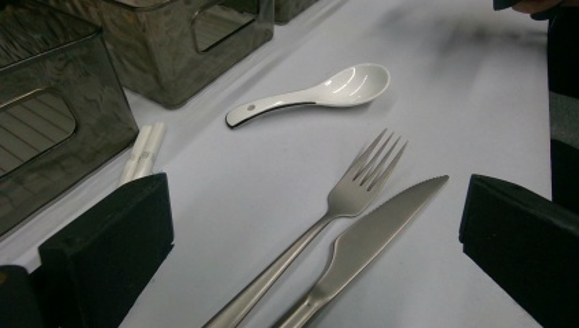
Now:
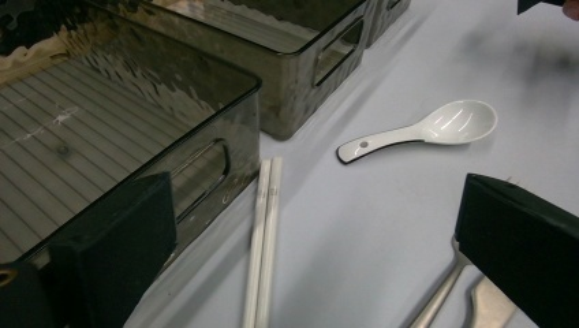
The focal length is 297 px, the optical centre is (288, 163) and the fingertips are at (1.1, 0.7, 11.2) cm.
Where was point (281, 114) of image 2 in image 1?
[161, 78]
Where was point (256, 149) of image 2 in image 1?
[122, 108]
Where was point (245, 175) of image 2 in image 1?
[115, 138]
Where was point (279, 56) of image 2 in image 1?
[133, 10]
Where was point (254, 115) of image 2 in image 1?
[99, 64]
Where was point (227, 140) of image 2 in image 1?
[66, 91]
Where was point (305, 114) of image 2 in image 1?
[196, 81]
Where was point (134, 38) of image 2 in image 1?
out of view
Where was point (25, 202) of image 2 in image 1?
out of view
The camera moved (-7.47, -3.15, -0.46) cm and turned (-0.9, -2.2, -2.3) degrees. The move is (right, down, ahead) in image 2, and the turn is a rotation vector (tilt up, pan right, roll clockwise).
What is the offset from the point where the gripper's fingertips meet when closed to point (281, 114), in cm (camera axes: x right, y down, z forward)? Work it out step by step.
Same point in image 1: (161, 78)
Lens distortion: small
With the camera's turn undone = (161, 78) rotated by (0.9, 2.2, 2.3) degrees = (177, 70)
Parallax in x = 177 - 281 = -104 px
Pixels from centre = 177 - 288 = -111 px
Depth = (focal length × move right - pixels from centre × move ahead) / parallax = (297 × (-7.47) - (-111) × (-0.46)) / (-104) = (-2218.59 - 51.06) / (-104) = -2269.65 / (-104) = 21.8 cm
Right of the camera = (x - centre x) × depth / focal length = (281 - 288) × 21.8 / 297 = -0.5 cm
Down from the camera = (y - centre y) × depth / focal length = (114 - 163) × 21.8 / 297 = -3.6 cm
Offset = (right, down, depth) - fingertips = (-0.5, -3.6, 21.8) - (1.1, 0.7, 11.2) = (-1.6, -4.3, 10.6) cm
Between the fingers? no
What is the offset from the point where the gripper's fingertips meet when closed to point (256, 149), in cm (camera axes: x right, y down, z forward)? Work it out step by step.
Same point in image 1: (122, 108)
Lens distortion: small
With the camera's turn undone = (122, 108) rotated by (0.9, 2.2, 2.3) degrees = (139, 98)
Parallax in x = 139 - 256 = -117 px
Pixels from centre = 139 - 288 = -149 px
Depth = (focal length × move right - pixels from centre × move ahead) / parallax = (297 × (-7.47) - (-149) × (-0.46)) / (-117) = (-2218.59 - 68.54) / (-117) = -2287.13 / (-117) = 19.5 cm
Right of the camera = (x - centre x) × depth / focal length = (256 - 288) × 19.5 / 297 = -2.1 cm
Down from the camera = (y - centre y) × depth / focal length = (149 - 163) × 19.5 / 297 = -0.9 cm
Offset = (right, down, depth) - fingertips = (-2.1, -0.9, 19.5) - (1.1, 0.7, 11.2) = (-3.2, -1.6, 8.3) cm
Between the fingers? no
